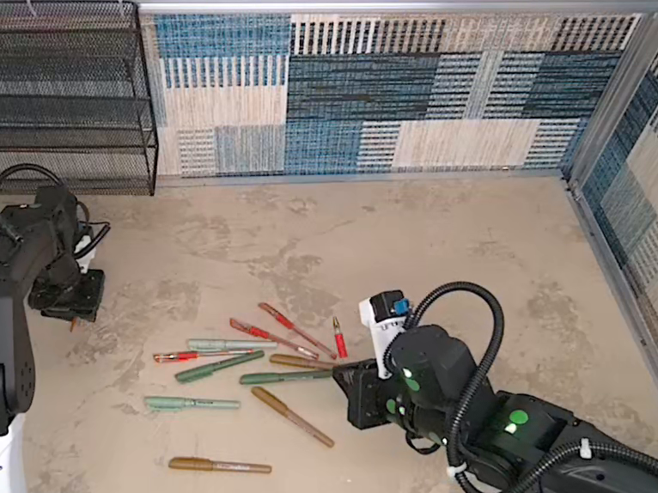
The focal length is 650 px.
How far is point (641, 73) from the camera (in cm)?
106.3
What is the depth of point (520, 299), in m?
1.058
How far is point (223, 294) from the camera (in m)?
1.073
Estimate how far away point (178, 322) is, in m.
1.035
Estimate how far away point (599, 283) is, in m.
1.084
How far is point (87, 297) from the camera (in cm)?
93.8
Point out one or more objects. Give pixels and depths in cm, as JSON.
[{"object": "black wire mesh shelf", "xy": [20, 96], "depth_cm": 111.1}, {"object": "brown pen diagonal", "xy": [285, 410], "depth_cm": 92.8}]
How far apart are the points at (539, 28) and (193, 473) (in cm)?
86.0
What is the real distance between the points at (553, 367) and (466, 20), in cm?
55.1
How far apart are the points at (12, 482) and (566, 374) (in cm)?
78.5
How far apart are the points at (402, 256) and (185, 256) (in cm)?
37.3
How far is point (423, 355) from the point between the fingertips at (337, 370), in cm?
22.1
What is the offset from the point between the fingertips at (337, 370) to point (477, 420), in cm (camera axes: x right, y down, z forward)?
10.2, 0.8, -20.0
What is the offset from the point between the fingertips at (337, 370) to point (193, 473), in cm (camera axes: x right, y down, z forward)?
-18.4, 15.5, 7.6
